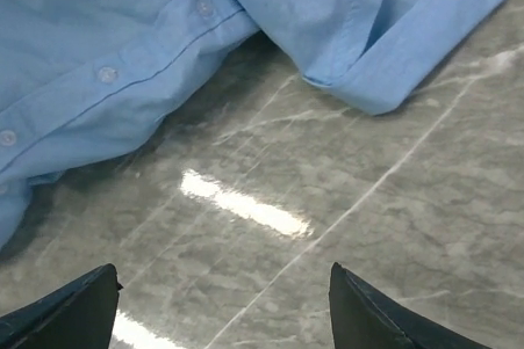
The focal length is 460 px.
**Dragging the blue cloth near (45,58) to the left in the image: away from the centre or toward the centre?**
Away from the centre

**If the photo were rotated 180 degrees, which side would the blue cloth near (45,58) end up on, left or right?**
Right

